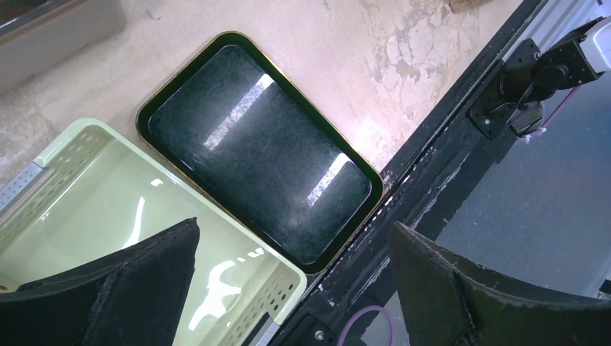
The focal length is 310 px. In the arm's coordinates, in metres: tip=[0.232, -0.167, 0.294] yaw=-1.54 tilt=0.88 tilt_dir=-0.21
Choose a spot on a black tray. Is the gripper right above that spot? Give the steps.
Black tray: pixel (230, 122)
Going straight down, the gripper lands at: (244, 194)
Offset right in the image: about -0.019 m
Offset up in the image: about 0.097 m
Image right, in the arm's axes = (cos(yaw), sin(yaw)) = (cos(-1.54), sin(-1.54)) = (0.031, -1.000)
Image up, in the arm's axes = (-sin(yaw), cos(yaw)) = (1.000, 0.031)
Move = offset right * image right + offset up * image up = -0.019 * (0.031, -1.000) + 0.097 * (1.000, 0.031) = (0.096, 0.022) m
New position = tip + move = (0.232, -0.167) + (0.096, 0.022) = (0.328, -0.145) m
Length of the move = sqrt(0.096^2 + 0.022^2) = 0.098 m
Lined up (within 0.02 m)? 0.098 >= 0.02, so no
